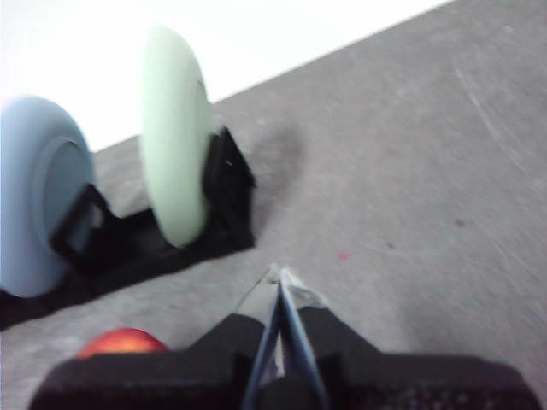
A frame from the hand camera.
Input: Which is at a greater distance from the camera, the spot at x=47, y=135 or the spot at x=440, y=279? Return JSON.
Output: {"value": "spot at x=47, y=135"}
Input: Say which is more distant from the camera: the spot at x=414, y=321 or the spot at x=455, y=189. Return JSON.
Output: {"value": "spot at x=455, y=189"}
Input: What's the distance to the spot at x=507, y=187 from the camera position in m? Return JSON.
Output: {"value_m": 0.300}
